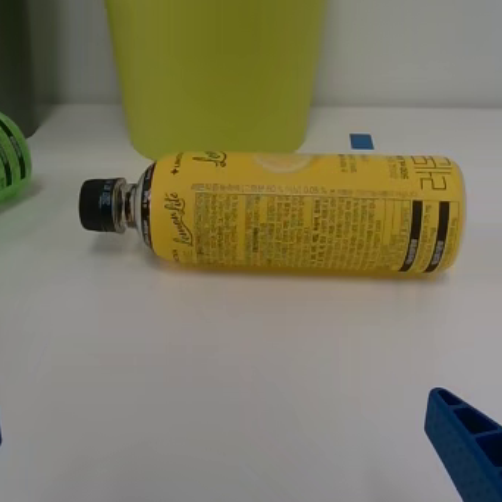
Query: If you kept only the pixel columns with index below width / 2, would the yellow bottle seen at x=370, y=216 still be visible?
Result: no
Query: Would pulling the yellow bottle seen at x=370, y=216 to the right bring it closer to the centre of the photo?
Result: no
